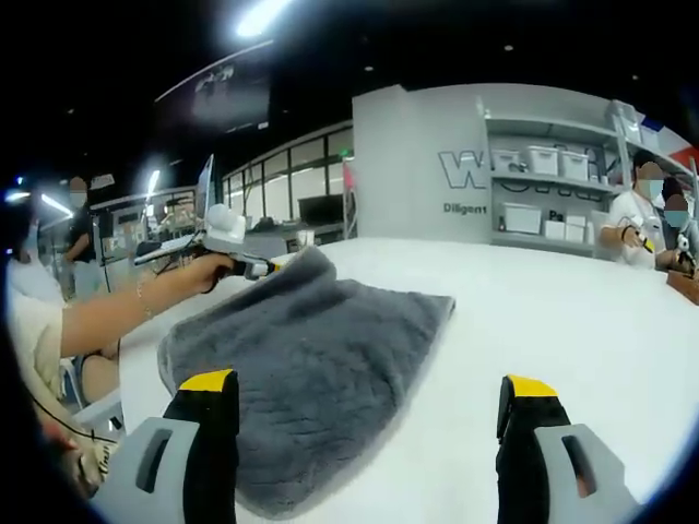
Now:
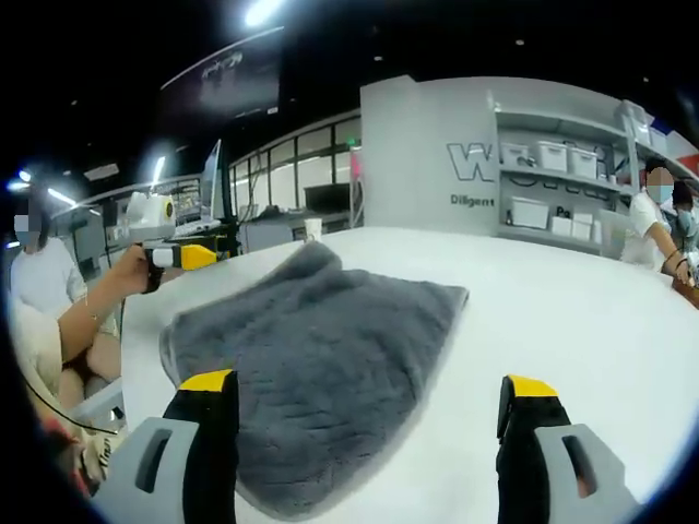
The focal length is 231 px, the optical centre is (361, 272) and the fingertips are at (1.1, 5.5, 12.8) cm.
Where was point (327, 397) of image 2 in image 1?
[312, 405]
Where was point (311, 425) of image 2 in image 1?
[296, 431]
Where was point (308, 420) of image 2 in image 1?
[293, 426]
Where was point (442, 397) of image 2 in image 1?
[426, 404]
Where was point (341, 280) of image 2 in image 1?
[333, 290]
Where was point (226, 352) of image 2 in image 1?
[219, 362]
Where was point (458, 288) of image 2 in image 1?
[444, 298]
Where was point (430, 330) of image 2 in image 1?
[414, 339]
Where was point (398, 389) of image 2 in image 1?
[379, 397]
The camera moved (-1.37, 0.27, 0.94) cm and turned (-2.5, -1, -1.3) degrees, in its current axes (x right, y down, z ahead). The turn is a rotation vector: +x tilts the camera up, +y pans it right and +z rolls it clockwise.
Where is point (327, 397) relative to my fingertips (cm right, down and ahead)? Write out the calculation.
In image 1: (312, 405)
Lens distortion: too large to triangulate
Depth ≈ 16.5 cm
Right of the camera ≈ -2.7 cm
Down from the camera ≈ 10.1 cm
From the fingertips = (right, down, depth) - fingertips = (-2.7, 10.1, 16.5) - (1.1, 5.5, 12.8) = (-3.8, 4.6, 3.7) cm
Is that point where the fingertips would close? no
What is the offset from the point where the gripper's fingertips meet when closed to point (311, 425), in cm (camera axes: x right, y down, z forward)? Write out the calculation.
In image 1: (296, 431)
Lens distortion: too large to triangulate
Depth ≈ 13.7 cm
Right of the camera ≈ -3.6 cm
Down from the camera ≈ 11.0 cm
From the fingertips = (right, down, depth) - fingertips = (-3.6, 11.0, 13.7) - (1.1, 5.5, 12.8) = (-4.7, 5.5, 0.9) cm
Is that point where the fingertips would close? no
